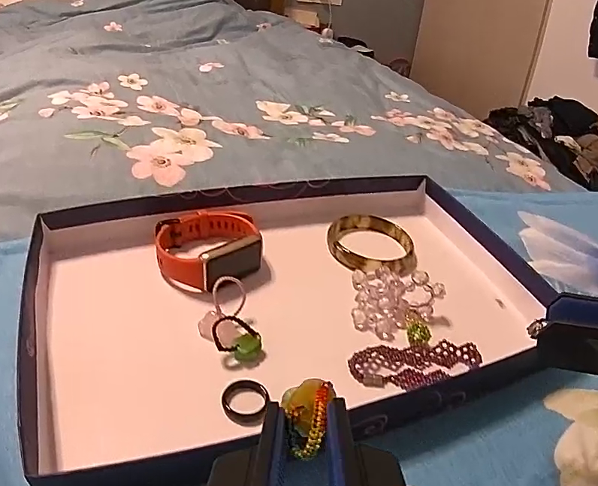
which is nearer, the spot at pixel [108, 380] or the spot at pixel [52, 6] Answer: the spot at pixel [108, 380]
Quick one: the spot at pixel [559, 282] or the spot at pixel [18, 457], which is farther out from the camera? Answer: the spot at pixel [559, 282]
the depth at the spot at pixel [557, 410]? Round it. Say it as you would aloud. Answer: twenty-two centimetres
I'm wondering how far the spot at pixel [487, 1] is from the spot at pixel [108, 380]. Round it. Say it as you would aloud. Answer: two hundred forty centimetres
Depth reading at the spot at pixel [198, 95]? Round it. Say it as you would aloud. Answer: eighty-seven centimetres
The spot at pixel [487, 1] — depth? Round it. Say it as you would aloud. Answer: one hundred ninety-five centimetres
